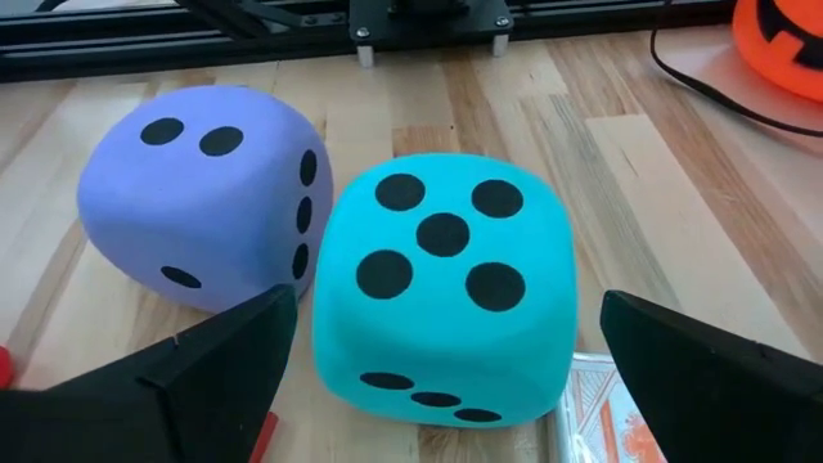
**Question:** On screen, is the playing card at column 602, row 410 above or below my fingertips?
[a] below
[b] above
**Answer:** a

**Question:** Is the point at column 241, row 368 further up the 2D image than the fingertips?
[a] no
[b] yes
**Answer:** a

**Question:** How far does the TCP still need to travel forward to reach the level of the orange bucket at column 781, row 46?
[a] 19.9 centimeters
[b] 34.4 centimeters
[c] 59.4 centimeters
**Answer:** a

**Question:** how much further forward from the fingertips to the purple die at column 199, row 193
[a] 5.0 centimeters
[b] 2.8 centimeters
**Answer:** a

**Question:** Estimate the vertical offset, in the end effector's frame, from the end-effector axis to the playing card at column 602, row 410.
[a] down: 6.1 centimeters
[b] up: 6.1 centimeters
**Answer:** a

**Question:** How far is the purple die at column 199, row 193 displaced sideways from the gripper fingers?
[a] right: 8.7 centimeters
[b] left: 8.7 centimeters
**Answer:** b

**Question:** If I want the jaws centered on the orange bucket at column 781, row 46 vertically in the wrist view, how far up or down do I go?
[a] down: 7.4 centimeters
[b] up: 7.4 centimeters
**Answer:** b

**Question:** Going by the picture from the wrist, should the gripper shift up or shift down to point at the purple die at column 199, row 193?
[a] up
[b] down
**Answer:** a

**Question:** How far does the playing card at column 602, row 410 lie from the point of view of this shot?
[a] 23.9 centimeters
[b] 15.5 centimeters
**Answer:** b

